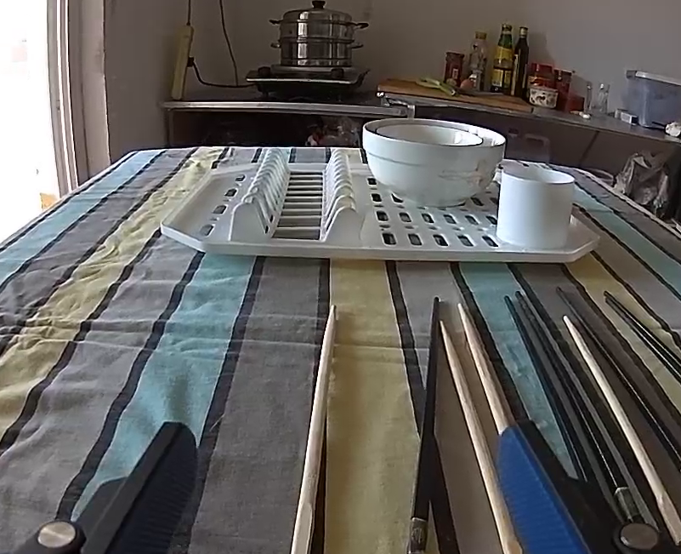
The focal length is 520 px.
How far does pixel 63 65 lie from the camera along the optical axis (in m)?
1.146

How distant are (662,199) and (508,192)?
154.9 cm

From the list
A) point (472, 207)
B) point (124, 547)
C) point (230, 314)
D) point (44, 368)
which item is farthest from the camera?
point (472, 207)

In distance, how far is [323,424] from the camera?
23.8 cm

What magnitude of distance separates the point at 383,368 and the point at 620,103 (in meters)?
1.794

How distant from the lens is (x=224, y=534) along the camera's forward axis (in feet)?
0.593

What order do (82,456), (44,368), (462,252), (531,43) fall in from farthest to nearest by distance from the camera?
(531,43), (462,252), (44,368), (82,456)

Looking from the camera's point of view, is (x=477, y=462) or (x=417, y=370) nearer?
(x=477, y=462)

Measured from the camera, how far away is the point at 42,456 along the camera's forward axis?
20.4 cm

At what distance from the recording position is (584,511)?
0.254ft

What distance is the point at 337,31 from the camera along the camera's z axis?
1488 mm

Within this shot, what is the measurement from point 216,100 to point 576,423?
1435mm

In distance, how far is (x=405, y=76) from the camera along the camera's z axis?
5.792 feet

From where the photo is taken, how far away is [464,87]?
1.493 meters

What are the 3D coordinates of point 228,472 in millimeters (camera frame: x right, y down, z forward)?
(-48, 84, 211)

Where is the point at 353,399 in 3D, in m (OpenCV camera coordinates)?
(0.007, 0.063, 0.264)

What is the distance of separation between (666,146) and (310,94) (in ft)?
3.927

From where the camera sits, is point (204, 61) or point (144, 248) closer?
point (144, 248)

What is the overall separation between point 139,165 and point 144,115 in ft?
2.665

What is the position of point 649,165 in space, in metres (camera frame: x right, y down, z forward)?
(1.009, -0.372, 1.476)

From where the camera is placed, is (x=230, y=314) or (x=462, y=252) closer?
(x=230, y=314)

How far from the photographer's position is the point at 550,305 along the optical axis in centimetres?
36.4

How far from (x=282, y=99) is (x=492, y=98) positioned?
59.7cm
